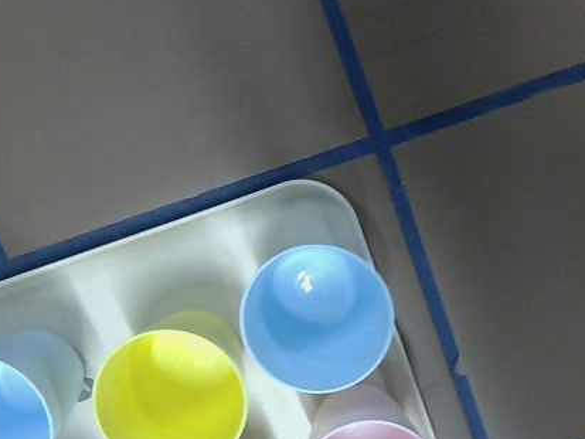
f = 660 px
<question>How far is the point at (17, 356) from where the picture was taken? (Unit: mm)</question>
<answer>about 335 mm</answer>
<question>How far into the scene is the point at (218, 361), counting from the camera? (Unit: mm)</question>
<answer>about 367 mm</answer>
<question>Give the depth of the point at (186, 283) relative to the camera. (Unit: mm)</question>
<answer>about 394 mm</answer>
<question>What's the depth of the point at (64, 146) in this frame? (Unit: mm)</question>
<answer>about 393 mm</answer>
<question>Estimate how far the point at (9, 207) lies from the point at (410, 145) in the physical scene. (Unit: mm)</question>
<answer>about 237 mm</answer>
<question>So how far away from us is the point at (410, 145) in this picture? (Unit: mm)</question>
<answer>about 390 mm</answer>
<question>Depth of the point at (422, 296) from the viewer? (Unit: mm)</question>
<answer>about 395 mm</answer>
